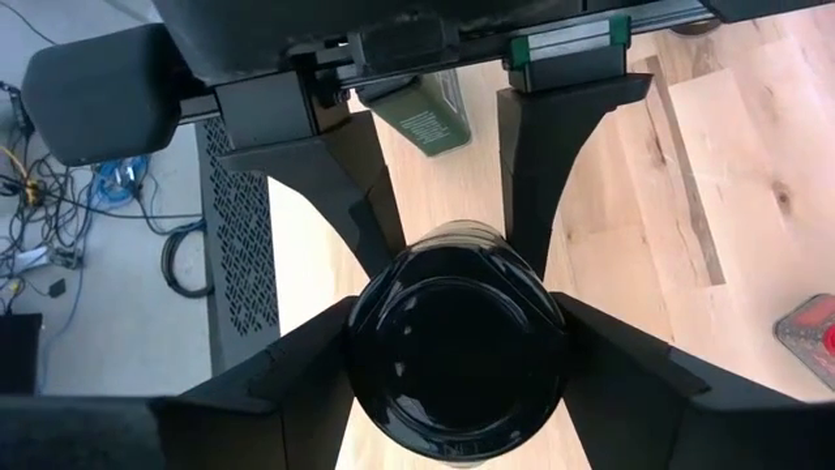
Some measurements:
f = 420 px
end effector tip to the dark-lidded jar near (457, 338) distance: 1.2 in
